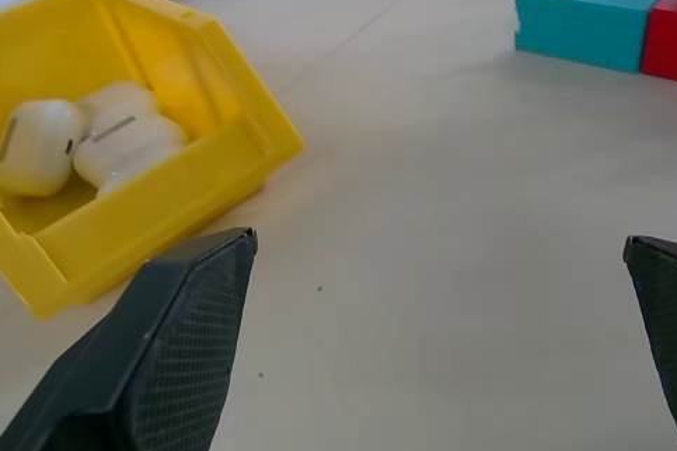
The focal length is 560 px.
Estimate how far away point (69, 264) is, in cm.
22.8
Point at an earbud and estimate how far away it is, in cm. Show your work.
Location: (44, 130)
Edges: (23, 195), (53, 100)
Apparent size = √((53 − 23)² + (195 − 100)²) = 100 px
Real size ≈ 5.4 cm
Depth = focal length × real size ÷ apparent size = 560 × 5.4 ÷ 100 = 30.2 cm
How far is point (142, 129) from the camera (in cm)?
29.4
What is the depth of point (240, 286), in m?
0.09
